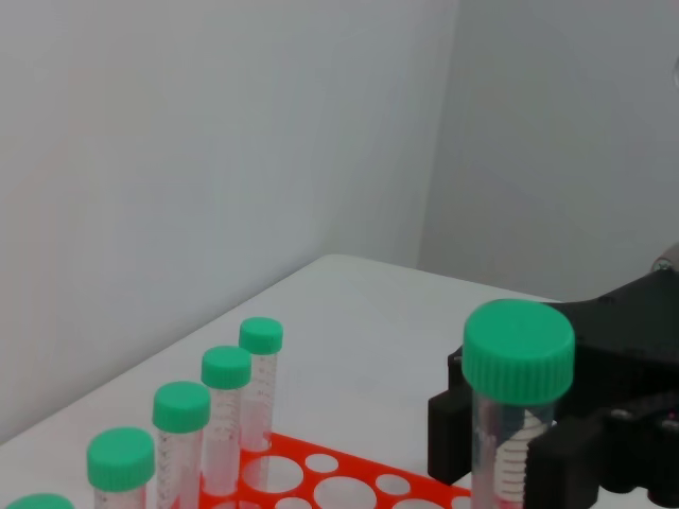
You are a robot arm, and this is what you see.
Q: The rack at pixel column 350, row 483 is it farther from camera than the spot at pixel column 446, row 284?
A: no
